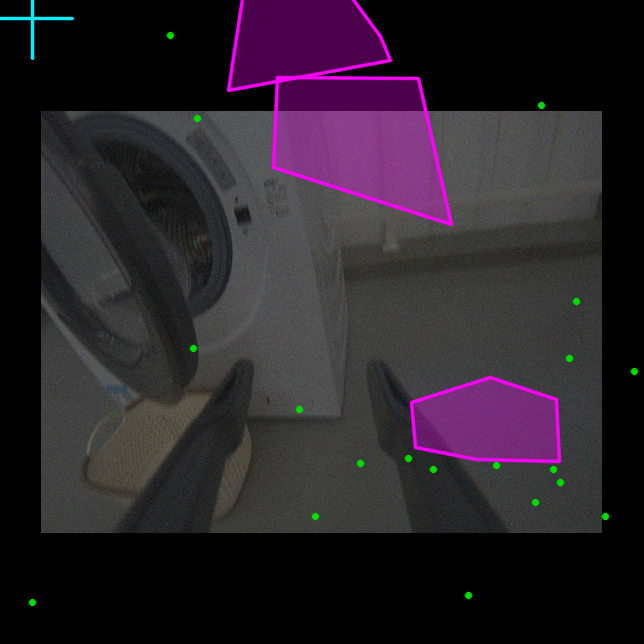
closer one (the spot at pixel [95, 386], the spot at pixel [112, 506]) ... the spot at pixel [112, 506]
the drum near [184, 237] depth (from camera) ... 46.5 centimetres
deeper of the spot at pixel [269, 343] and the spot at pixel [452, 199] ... the spot at pixel [452, 199]
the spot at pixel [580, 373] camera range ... 62.2 centimetres
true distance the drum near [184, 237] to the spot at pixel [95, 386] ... 70.2 centimetres
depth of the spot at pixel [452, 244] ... 123.3 centimetres
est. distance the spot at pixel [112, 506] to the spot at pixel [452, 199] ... 139.5 centimetres
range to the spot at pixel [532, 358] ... 68.9 centimetres
